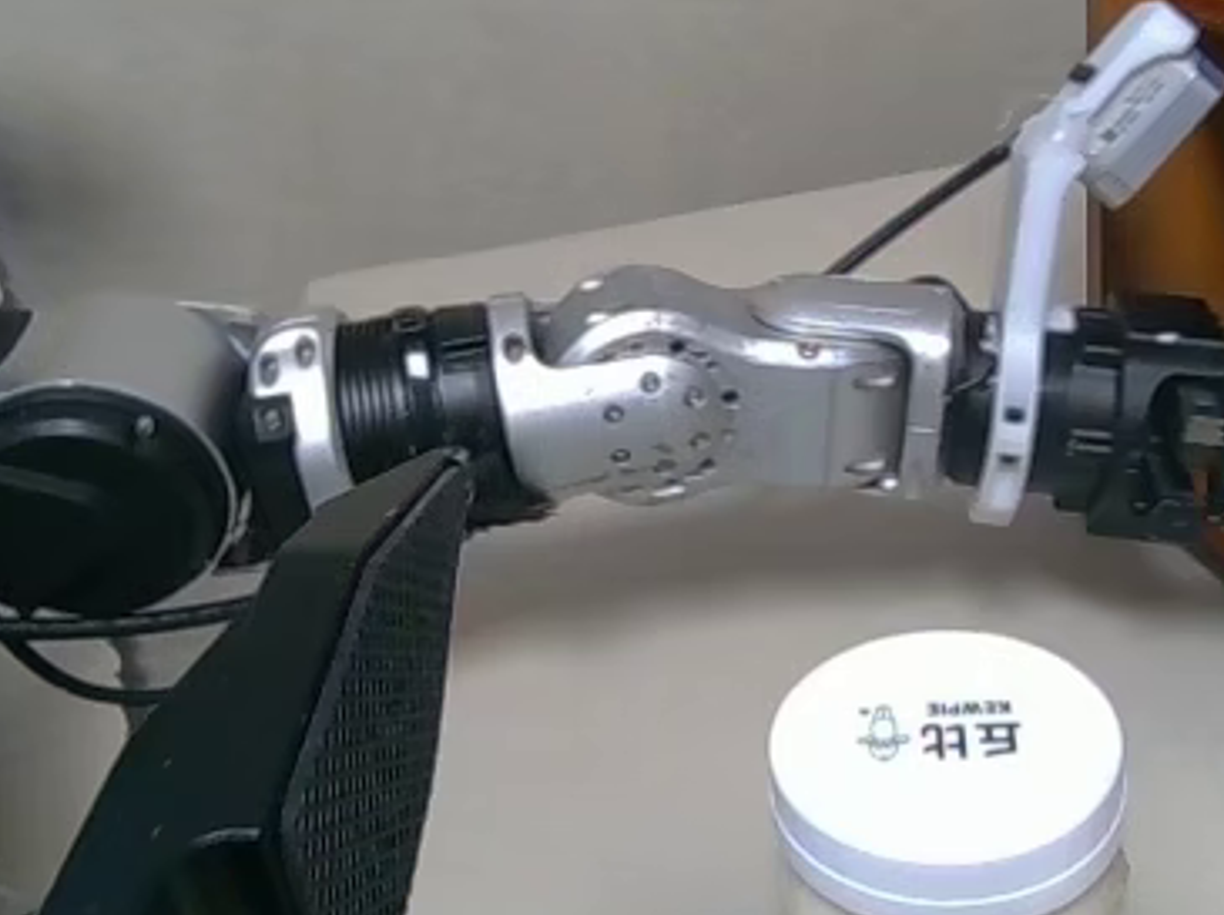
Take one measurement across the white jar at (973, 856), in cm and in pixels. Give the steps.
Physical size ≈ 5.3 cm
Edge pixels: (786, 856), (1121, 856)
Apparent size = 1121 - 786 = 335 px
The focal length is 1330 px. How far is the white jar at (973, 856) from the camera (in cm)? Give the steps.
Depth = focal length * physical size / apparent size = 1330 * 5.3 / 335 = 21.0 cm
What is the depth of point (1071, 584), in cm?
41.4
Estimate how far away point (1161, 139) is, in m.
0.308
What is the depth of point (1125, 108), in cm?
30.5
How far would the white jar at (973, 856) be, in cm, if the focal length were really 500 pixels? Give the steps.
Depth = focal length * physical size / apparent size = 500 * 5.3 / 335 = 7.9 cm
